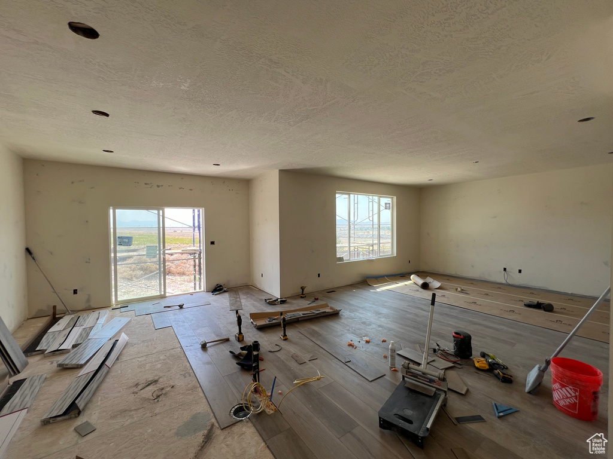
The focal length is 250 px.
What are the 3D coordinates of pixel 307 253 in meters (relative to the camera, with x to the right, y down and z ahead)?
(0.03, 0.53, 5.65)

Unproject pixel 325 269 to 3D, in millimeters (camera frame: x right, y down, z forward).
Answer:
(460, 956, 5977)

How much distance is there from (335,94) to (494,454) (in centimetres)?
288

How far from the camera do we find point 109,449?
1744 millimetres

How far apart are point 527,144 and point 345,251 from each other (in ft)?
13.7

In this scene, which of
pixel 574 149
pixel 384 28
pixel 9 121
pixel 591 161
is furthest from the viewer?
pixel 591 161

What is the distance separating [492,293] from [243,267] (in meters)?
5.67

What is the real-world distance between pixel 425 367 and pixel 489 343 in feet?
4.95

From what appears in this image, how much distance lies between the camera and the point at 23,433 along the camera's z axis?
6.23 feet

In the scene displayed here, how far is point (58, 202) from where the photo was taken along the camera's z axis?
4.42 m

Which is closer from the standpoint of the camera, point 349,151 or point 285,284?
point 349,151

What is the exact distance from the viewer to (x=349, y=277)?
21.1 ft

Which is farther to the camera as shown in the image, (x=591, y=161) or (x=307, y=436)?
(x=591, y=161)

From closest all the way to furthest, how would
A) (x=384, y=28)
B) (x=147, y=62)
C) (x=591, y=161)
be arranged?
(x=384, y=28) < (x=147, y=62) < (x=591, y=161)

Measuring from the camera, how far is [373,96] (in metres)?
2.20

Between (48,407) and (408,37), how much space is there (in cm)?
394

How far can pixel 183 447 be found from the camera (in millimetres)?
1749

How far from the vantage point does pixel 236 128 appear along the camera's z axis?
9.56 feet

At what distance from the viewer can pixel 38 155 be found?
3994mm

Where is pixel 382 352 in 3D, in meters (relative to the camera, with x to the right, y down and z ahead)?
(0.92, 1.47, 3.03)

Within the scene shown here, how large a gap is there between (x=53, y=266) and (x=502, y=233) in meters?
9.48

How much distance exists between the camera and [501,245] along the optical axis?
6.32 metres
